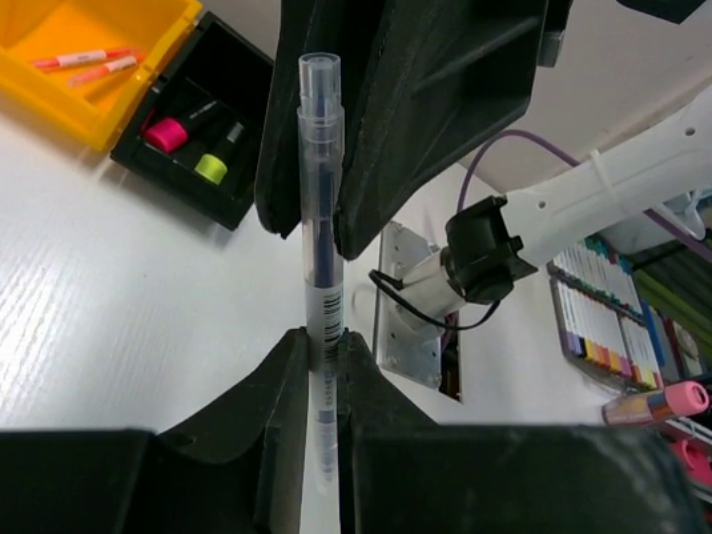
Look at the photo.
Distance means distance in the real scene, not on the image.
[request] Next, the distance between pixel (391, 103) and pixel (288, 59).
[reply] 2.5 cm
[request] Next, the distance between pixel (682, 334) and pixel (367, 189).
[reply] 357.4 cm
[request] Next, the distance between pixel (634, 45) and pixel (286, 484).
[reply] 75.9 cm
